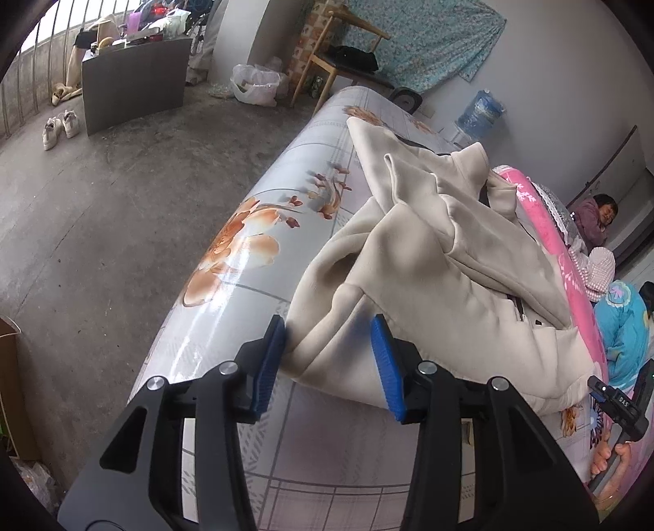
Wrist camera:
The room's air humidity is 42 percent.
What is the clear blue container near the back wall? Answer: A large water bottle
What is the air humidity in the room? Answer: 42 percent
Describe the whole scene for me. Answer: A gripper with blue-tipped jaws is held over a bed where a piece of clothing lies bunched up. Around the bed is a room with a bare grey floor, some furniture and bags near the far wall, and railings at the upper left. A person is visible at the right side, and a hand holds another gripper at the right edge.
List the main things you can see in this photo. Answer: Garment, bed, gripper, chair, water bottle, shoes, plastic bags, person
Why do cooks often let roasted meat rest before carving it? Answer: Resting helps the meat hold on to its juices when it is cut.
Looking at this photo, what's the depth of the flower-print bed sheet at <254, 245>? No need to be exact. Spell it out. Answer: One hundred sixty-one millimetres
